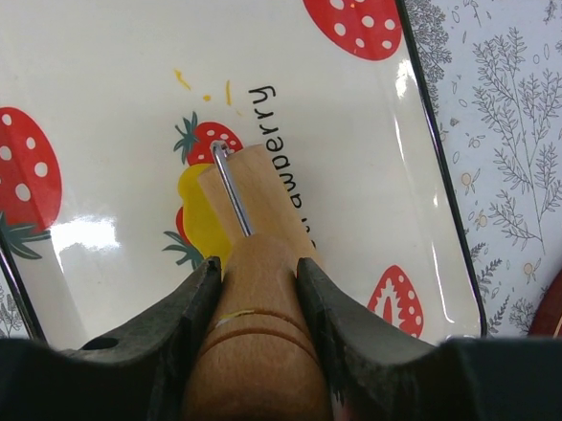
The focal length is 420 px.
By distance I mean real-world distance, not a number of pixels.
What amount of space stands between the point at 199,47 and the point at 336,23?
0.294 ft

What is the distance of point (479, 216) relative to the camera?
1.002 ft

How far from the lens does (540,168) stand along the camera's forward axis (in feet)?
1.051

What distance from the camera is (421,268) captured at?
0.290 m

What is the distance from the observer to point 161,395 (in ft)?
0.226

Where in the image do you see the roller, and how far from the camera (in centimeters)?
(258,207), 20.6 centimeters

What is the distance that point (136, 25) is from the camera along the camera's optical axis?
0.232 metres

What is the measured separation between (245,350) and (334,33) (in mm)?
232

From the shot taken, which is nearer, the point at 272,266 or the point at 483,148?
the point at 272,266

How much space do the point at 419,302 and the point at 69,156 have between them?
0.796ft

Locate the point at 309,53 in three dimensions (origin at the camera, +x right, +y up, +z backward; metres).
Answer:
(0.018, 0.099, -0.262)

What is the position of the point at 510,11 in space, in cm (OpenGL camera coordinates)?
(16.6, 14.4, -30.8)

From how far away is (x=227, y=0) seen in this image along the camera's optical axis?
24.6 centimetres

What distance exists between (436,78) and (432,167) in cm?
6.2

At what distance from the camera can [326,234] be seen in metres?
0.269

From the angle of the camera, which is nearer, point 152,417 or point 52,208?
point 152,417

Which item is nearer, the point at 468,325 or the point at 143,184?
the point at 143,184

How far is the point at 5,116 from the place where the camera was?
213 mm
